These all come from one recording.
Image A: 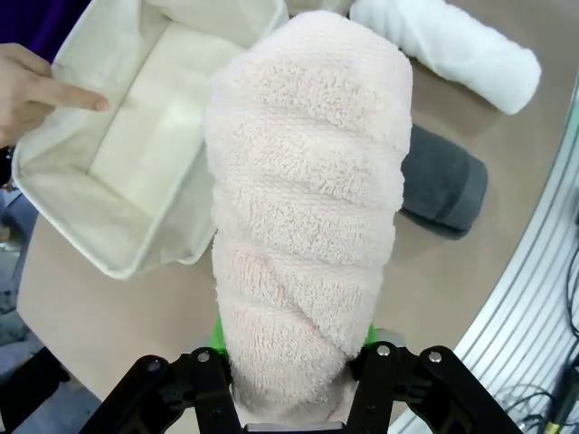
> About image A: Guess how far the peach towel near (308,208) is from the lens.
approx. 8.5cm
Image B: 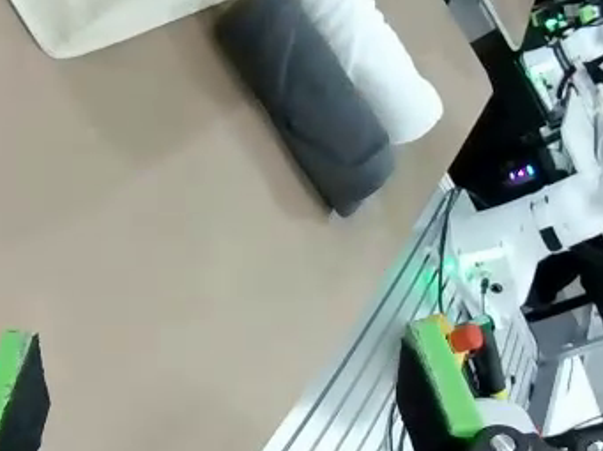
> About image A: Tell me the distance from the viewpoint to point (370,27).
approx. 30.0cm
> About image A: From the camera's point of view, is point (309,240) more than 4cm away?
yep
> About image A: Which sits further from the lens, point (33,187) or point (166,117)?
point (166,117)
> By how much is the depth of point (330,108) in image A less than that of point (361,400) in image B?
71.6cm
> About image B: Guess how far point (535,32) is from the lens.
approx. 212.6cm
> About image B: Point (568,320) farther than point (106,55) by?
approx. 232.8cm
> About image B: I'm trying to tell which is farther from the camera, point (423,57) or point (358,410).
point (423,57)
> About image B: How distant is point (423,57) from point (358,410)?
approx. 51.7cm
